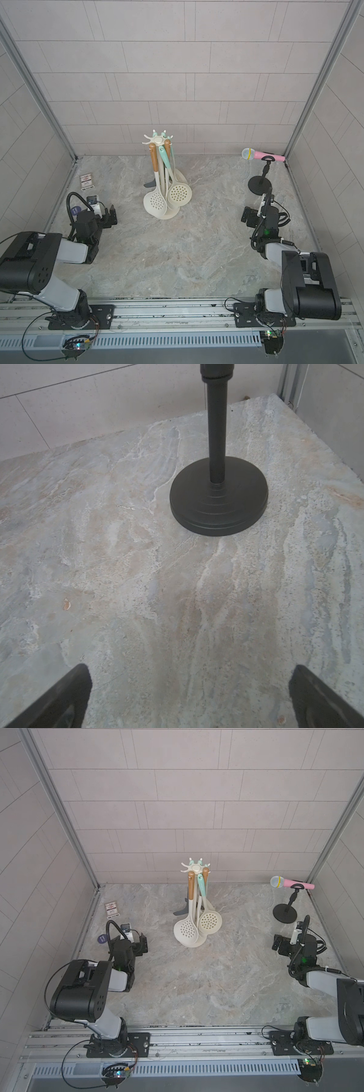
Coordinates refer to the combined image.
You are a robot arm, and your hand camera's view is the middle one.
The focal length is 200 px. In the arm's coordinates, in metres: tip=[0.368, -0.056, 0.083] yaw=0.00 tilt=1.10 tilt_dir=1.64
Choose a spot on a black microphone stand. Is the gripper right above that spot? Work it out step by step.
Black microphone stand: at (218, 499)
Going straight down, the gripper lands at: (201, 689)
Offset right in the image ≈ 0.024 m
Offset up in the image ≈ 0.163 m
Image right, in the arm's axes = (cos(yaw), sin(yaw)) = (cos(0.00), sin(0.00)) = (1.000, 0.000)
Image up, in the arm's axes = (-sin(yaw), cos(yaw)) = (0.000, 1.000)
Move = offset right × image right + offset up × image up = 0.024 × (1.000, 0.000) + 0.163 × (0.000, 1.000) = (0.024, 0.163) m
Goal = tip + move = (0.368, -0.056) + (0.024, 0.163) = (0.392, 0.107) m
Length of the move = √(0.024² + 0.163²) = 0.165 m
Lined up (within 0.02 m)? 0.165 ≥ 0.02, so no
